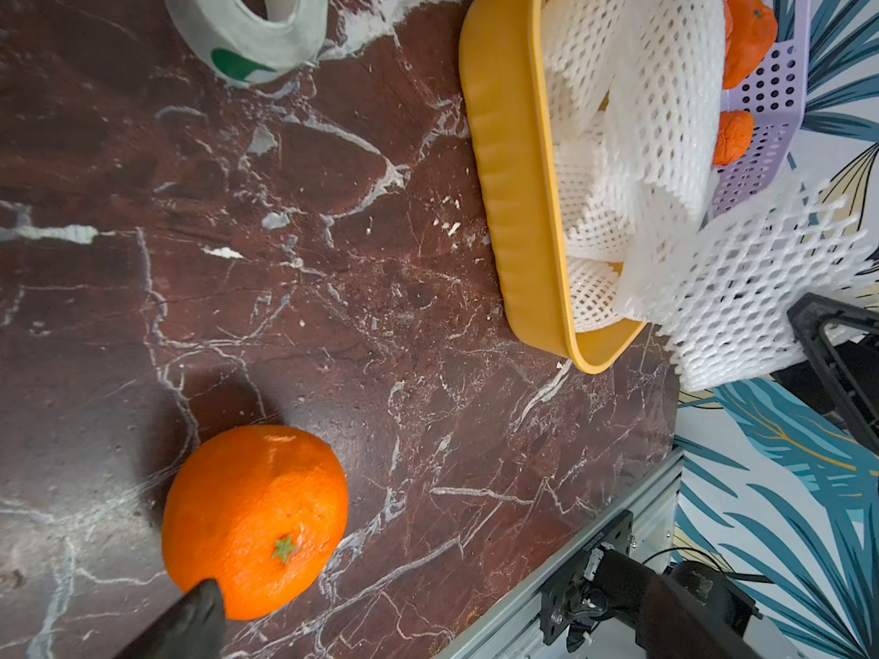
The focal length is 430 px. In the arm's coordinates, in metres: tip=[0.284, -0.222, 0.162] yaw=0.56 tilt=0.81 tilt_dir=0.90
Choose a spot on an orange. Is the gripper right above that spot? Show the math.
Orange: at (256, 505)
Going straight down, the gripper lands at: (234, 438)
Offset right in the image ~ -0.002 m
Offset up in the image ~ -0.019 m
Image right, in the arm's axes = (cos(yaw), sin(yaw)) = (cos(0.56), sin(0.56)) = (0.847, 0.531)
Image up, in the arm's axes = (-sin(yaw), cos(yaw)) = (-0.531, 0.847)
Move = offset right * image right + offset up * image up = -0.002 * (0.847, 0.531) + (-0.019) * (-0.531, 0.847) = (0.008, -0.017) m
New position = tip + move = (0.284, -0.222) + (0.008, -0.017) = (0.292, -0.239) m
Distance to move = sqrt(0.008**2 + (-0.017)**2) = 0.019 m
Lined up (within 0.02 m)? 0.019 < 0.02, so yes
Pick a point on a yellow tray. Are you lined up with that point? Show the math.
Yellow tray: at (500, 38)
Going straight down, the gripper lands at: (234, 438)
Offset right in the image ~ 0.143 m
Offset up in the image ~ 0.169 m
Image right, in the arm's axes = (cos(yaw), sin(yaw)) = (cos(0.56), sin(0.56)) = (0.847, 0.531)
Image up, in the arm's axes = (-sin(yaw), cos(yaw)) = (-0.531, 0.847)
Move = offset right * image right + offset up * image up = 0.143 * (0.847, 0.531) + 0.169 * (-0.531, 0.847) = (0.031, 0.219) m
New position = tip + move = (0.284, -0.222) + (0.031, 0.219) = (0.315, -0.003) m
Distance to move = sqrt(0.031**2 + 0.219**2) = 0.221 m
Lined up (within 0.02 m)? 0.221 >= 0.02, so no
